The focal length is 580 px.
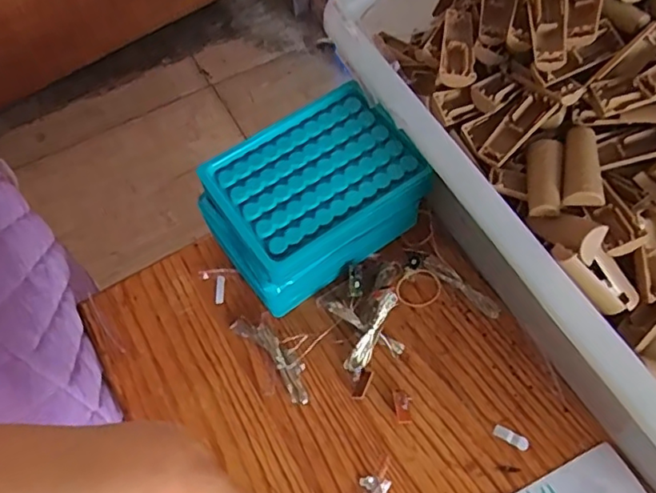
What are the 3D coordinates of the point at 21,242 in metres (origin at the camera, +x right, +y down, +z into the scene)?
(-0.201, -0.003, 0.378)

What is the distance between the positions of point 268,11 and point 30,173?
59.7cm

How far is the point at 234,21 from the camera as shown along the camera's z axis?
1.275 metres

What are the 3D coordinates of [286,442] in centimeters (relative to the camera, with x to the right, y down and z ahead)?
(-2.7, 12.7, 37.3)

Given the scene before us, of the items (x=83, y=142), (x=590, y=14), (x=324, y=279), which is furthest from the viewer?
(x=83, y=142)

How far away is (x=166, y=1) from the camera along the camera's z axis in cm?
120.9

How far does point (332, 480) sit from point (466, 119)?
23.6 centimetres

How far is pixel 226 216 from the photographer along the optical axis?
1.240 feet

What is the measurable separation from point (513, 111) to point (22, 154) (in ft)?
3.659

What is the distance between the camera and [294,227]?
356 millimetres

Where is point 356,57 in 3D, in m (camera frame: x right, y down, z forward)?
(0.018, -0.120, 0.364)

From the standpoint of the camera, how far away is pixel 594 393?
0.367 m

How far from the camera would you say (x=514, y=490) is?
0.349 meters

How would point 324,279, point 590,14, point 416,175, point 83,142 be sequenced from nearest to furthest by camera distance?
1. point 590,14
2. point 416,175
3. point 324,279
4. point 83,142

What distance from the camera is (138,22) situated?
1223 millimetres

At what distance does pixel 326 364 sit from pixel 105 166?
860 mm

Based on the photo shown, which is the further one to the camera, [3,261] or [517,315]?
[517,315]

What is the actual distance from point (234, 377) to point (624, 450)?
0.822ft

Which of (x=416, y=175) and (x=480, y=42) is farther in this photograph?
(x=416, y=175)

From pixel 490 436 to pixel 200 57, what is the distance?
1.089 meters

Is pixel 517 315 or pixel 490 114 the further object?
pixel 517 315

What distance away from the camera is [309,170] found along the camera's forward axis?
377 mm

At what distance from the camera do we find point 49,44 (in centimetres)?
116.0
